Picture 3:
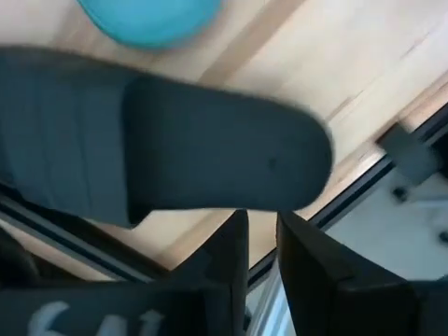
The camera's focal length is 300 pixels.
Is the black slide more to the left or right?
Left.

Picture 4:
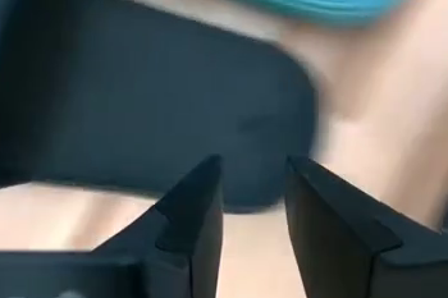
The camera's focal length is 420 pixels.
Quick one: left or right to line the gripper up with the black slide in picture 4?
Left.

